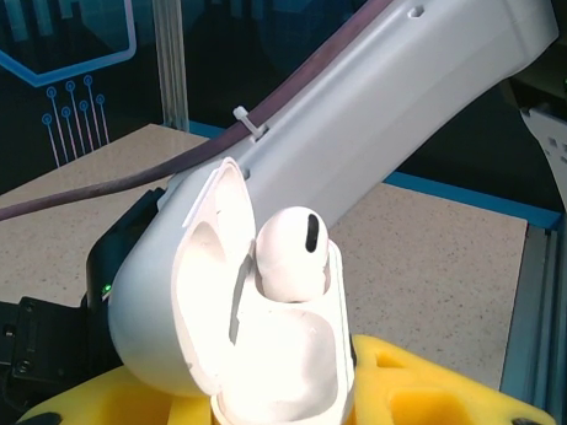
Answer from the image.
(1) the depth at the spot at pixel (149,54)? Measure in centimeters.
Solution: 89.8
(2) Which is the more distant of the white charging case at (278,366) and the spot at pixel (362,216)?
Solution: spot at pixel (362,216)
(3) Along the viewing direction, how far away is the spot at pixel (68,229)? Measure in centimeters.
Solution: 64.2
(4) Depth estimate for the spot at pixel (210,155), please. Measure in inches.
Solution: 8.3
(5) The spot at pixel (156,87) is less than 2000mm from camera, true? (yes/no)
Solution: yes
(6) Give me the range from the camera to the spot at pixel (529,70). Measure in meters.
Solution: 0.237
